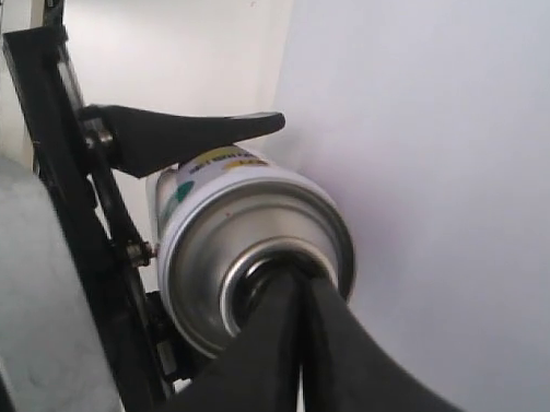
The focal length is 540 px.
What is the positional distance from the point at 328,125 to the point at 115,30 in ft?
1.215

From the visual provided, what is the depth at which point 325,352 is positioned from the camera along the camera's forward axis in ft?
0.281

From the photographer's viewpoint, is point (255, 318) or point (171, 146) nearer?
point (255, 318)

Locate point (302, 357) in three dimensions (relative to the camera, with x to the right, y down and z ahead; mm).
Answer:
(5, 30, 107)

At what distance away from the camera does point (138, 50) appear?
0.484m

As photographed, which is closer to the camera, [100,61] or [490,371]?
[490,371]

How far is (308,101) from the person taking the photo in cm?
26.6

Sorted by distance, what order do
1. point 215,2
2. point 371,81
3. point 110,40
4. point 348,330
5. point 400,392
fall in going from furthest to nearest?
point 110,40
point 215,2
point 371,81
point 348,330
point 400,392

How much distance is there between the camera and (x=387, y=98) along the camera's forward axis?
0.721 ft

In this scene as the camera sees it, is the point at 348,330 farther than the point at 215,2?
No

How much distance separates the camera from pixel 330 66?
0.252 metres

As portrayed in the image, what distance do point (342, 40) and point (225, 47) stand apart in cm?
11.9

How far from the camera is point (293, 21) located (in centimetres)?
27.8

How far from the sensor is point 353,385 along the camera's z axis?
0.074 metres

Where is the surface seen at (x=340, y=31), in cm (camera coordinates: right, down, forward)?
(3.0, -8.0, 24.6)

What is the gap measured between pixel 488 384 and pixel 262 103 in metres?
0.187

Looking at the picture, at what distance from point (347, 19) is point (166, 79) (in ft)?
0.716

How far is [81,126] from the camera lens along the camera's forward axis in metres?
0.180

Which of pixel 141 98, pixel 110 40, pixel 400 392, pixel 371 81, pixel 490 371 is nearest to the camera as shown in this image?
pixel 400 392

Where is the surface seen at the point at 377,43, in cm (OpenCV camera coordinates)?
(4.3, -6.9, 22.5)

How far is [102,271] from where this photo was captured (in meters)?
0.180

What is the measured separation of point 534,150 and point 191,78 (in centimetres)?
27.0

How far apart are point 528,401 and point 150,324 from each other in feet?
0.410
